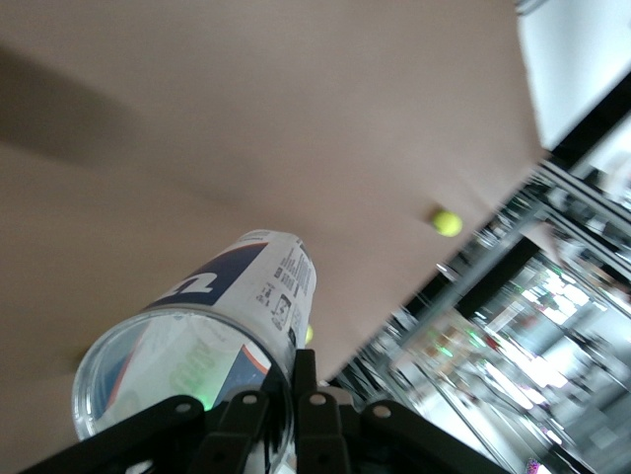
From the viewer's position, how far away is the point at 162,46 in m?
0.362

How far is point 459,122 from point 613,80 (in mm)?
732

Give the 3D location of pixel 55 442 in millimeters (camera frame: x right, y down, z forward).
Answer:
(-490, 375, 707)

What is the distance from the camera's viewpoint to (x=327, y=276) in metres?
0.907

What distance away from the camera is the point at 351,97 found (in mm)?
553

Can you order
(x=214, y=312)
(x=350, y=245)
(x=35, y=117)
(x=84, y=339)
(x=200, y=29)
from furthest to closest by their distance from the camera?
(x=350, y=245), (x=84, y=339), (x=200, y=29), (x=35, y=117), (x=214, y=312)

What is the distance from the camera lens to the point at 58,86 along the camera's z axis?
1.098ft

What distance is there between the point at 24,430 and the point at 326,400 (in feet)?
2.469

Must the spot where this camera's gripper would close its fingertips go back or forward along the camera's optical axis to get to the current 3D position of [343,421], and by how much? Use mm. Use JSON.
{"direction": "back", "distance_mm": 50}

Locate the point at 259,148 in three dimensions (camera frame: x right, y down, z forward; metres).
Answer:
(-0.080, -0.125, 0.518)

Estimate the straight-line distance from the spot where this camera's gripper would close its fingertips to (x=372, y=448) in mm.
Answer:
62

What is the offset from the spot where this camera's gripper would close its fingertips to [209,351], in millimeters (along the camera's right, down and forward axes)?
(-47, -5, 35)

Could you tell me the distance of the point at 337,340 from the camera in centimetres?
126.7

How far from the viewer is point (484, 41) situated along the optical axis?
2.118 feet

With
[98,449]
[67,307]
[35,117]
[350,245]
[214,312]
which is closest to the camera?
[98,449]

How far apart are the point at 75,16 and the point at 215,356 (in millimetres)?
304

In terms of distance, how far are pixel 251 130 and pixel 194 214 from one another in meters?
0.141

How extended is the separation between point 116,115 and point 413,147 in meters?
0.533

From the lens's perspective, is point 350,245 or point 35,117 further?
point 350,245

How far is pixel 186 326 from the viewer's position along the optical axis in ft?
0.650

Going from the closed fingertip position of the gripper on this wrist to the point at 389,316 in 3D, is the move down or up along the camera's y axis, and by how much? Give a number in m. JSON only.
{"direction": "down", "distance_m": 0.219}

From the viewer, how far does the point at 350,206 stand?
75.4 centimetres

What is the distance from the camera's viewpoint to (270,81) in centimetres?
45.7

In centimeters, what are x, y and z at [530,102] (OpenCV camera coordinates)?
(50.8, -33.2, 90.6)

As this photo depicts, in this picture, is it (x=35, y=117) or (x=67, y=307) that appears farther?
(x=67, y=307)

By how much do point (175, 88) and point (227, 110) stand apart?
0.069 meters

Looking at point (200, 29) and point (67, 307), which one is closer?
point (200, 29)
